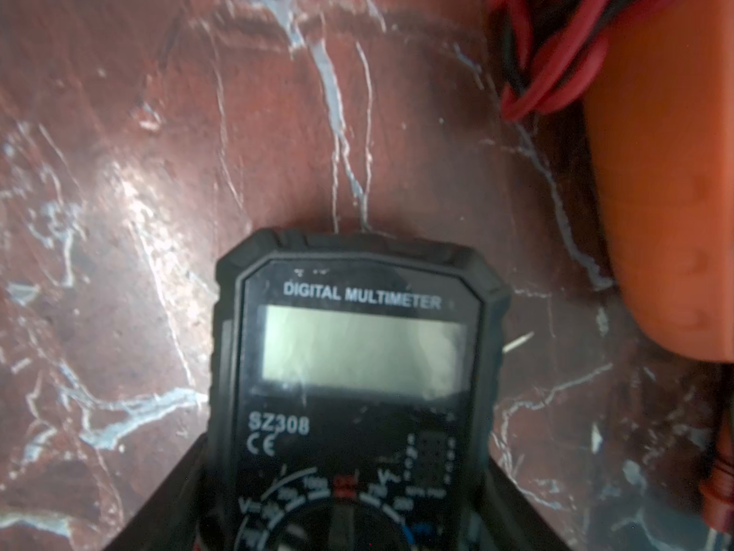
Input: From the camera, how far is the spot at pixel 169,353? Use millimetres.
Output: 93
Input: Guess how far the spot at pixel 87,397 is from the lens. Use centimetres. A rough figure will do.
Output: 9
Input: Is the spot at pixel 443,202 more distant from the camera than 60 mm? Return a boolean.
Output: true
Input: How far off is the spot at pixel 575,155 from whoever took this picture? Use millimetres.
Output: 102
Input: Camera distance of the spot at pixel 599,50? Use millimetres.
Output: 64
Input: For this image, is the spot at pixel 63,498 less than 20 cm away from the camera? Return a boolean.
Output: true
